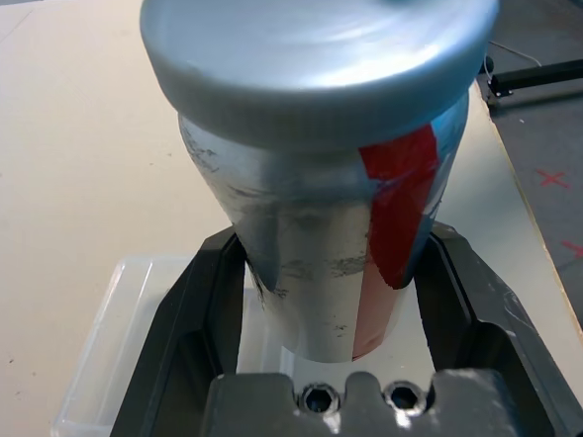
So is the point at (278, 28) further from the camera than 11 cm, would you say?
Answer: nope
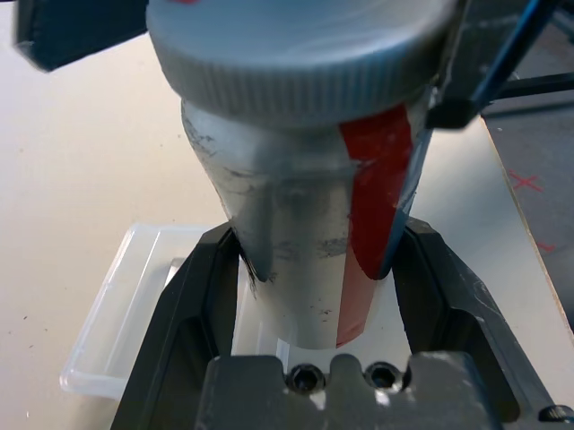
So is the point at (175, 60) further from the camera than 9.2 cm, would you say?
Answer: nope
